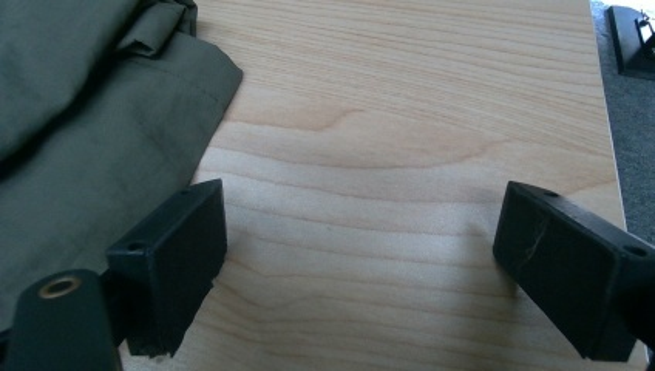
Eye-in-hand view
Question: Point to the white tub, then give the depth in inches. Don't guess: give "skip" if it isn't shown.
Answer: skip

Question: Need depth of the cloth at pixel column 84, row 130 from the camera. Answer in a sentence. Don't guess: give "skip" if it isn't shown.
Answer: It's roughly 4in from the lens.

